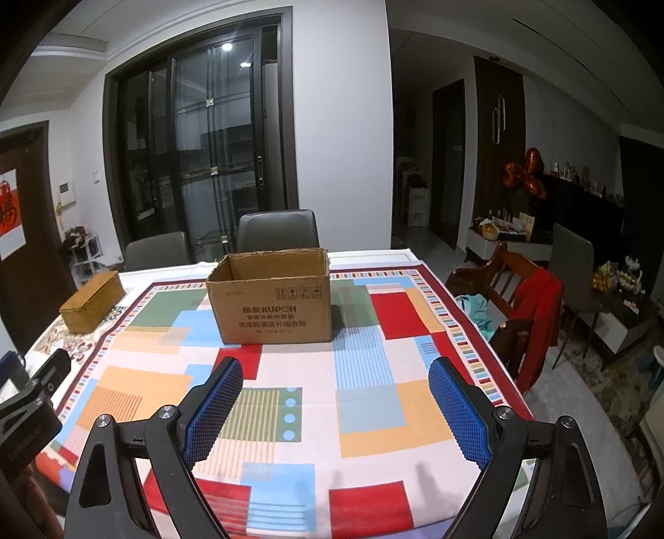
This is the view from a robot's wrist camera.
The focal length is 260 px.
From the viewpoint of this photo, point (507,360) is 63.8 centimetres away.
From the viewpoint of this photo, point (301,133) is 131.6 centimetres away.
From the viewpoint of this photo, point (289,287) is 44.1 centimetres away.
From the viewpoint of this photo, point (453,118) is 242.7 centimetres away.
From the viewpoint of this photo, point (275,155) is 145.9 centimetres away.
From the viewpoint of this photo, point (391,355) is 47.3 centimetres away.
The estimated depth of point (467,471) from the camera is 24.9 centimetres.
